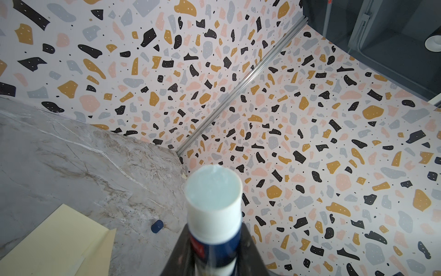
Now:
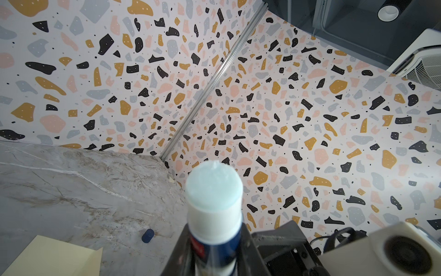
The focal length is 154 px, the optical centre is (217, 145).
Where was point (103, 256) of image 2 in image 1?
[115, 236]
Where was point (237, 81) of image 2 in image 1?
[264, 90]
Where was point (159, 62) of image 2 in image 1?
[192, 61]
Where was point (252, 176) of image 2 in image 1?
[265, 188]
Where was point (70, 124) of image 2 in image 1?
[103, 106]
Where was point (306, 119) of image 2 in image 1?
[332, 140]
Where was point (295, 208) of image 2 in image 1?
[307, 231]
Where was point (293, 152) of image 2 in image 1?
[313, 172]
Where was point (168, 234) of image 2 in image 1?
[175, 229]
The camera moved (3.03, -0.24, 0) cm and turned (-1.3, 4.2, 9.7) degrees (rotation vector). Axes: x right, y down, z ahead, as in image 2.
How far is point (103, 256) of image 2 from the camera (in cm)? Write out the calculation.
Same point in image 1: (115, 236)
Lens distortion: small, but non-square pixels can throw off triangulation
Depth by eye ≈ 35.1 cm
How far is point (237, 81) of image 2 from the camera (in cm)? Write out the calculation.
Same point in image 1: (264, 90)
Lens distortion: small
Corrected for the turn = (264, 90) rotated by (1.3, -4.2, -9.7) degrees = (242, 81)
Shift in x = 242 - 237 = 5 px, too small to triangulate
Depth by eye ≈ 81.7 cm
